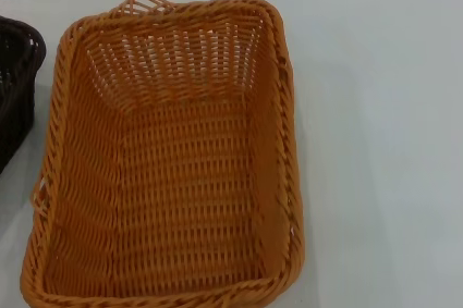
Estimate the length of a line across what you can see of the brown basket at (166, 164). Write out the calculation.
Real size ≈ 19.6 cm
Opposite edges: (43, 161), (296, 161)
Size in pixels = 296 - 43 = 253 px
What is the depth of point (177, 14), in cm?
58.3
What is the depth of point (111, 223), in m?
0.57
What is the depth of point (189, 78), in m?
0.63
